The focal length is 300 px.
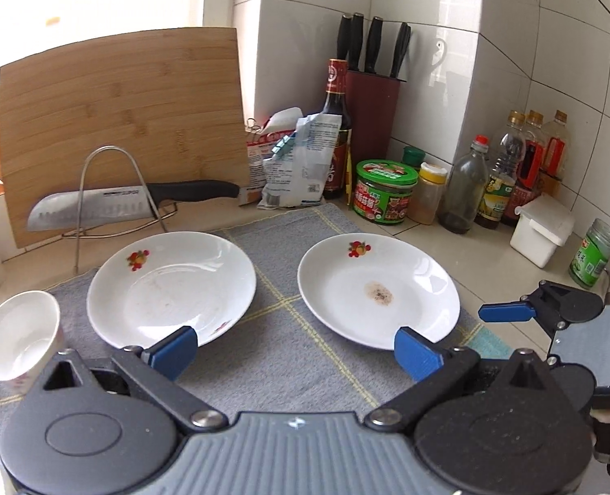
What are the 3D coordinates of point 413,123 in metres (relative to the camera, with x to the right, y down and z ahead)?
(0.206, -0.234, 0.514)

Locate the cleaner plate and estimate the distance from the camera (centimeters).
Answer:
(172, 295), 30.3 centimeters

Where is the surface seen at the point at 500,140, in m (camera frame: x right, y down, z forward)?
(0.366, -0.202, 0.458)

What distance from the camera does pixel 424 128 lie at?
49.8cm

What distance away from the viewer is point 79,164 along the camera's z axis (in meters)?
0.287

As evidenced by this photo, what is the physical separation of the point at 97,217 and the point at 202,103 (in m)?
0.205

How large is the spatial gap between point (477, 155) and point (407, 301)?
28.1 cm

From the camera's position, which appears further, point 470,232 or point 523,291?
point 470,232

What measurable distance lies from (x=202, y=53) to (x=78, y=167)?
0.225 meters

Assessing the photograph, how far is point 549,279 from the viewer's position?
40.9 centimetres

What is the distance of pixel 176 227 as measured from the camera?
1.375 feet

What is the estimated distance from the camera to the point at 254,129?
1.536 feet

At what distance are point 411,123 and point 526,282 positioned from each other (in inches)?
13.79

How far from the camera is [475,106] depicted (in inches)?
16.73

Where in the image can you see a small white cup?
[17,336]

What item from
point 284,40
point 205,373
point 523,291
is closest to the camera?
point 205,373

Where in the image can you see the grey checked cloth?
(284,363)

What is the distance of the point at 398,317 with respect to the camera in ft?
1.028

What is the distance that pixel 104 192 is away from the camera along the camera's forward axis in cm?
30.7
